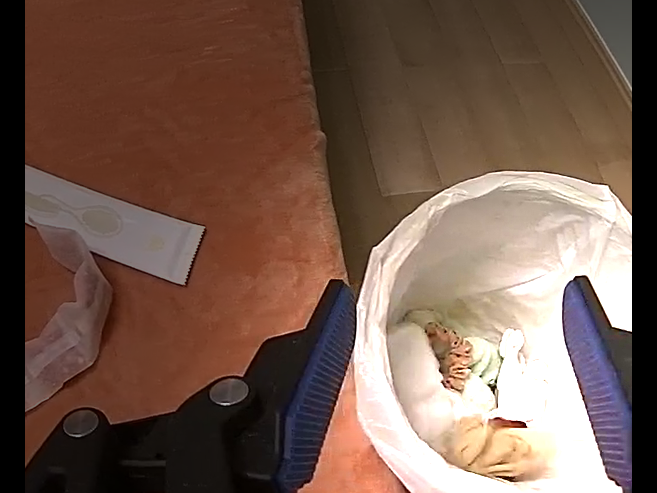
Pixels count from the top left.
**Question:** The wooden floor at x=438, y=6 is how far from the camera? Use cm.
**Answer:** Around 117.9 cm.

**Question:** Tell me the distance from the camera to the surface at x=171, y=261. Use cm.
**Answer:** Around 34.7 cm.

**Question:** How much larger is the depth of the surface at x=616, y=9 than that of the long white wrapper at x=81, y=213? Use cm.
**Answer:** Around 65.2 cm.

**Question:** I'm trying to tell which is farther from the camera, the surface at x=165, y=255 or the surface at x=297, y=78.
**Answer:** The surface at x=297, y=78.

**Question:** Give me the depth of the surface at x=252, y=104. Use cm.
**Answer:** Around 40.9 cm.

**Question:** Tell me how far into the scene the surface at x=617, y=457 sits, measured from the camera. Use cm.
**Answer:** Around 7.6 cm.

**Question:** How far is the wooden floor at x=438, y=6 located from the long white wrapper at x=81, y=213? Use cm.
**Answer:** Around 109.2 cm.

